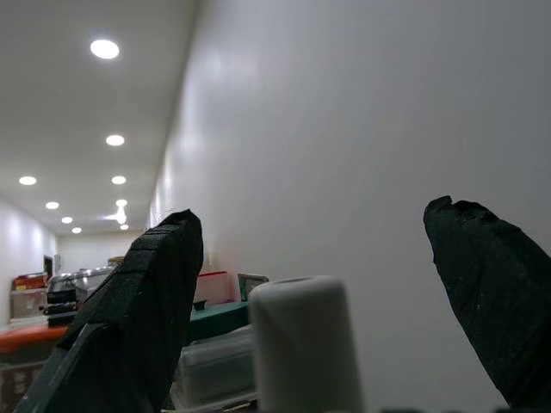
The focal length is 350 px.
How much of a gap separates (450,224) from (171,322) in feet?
0.24

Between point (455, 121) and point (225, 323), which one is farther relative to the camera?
point (225, 323)

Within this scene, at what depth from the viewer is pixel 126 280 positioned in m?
0.07

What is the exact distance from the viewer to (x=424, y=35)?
0.50m

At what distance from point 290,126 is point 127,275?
2.802ft

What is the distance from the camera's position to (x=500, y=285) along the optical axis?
0.07m

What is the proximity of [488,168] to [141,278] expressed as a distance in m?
0.46

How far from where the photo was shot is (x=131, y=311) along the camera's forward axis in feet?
0.20

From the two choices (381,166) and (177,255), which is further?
(381,166)

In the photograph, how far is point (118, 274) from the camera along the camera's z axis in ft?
0.23

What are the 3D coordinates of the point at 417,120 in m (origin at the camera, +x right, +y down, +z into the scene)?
(0.213, -0.121, 0.514)

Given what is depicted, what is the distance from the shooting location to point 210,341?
844mm

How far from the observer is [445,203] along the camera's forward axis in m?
0.10

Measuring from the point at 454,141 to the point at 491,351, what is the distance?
0.44 m

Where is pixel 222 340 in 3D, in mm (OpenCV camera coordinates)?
(-130, 340, 850)

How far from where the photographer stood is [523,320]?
0.07m

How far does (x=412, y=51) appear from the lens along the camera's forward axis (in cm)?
52.4

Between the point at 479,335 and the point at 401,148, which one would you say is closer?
the point at 479,335

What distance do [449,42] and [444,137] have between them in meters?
0.13

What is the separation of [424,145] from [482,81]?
112mm

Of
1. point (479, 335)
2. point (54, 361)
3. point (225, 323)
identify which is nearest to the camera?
point (54, 361)

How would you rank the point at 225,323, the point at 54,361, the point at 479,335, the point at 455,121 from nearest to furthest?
1. the point at 54,361
2. the point at 479,335
3. the point at 455,121
4. the point at 225,323

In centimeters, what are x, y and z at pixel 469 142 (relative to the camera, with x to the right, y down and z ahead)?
(24.8, -7.7, 44.0)
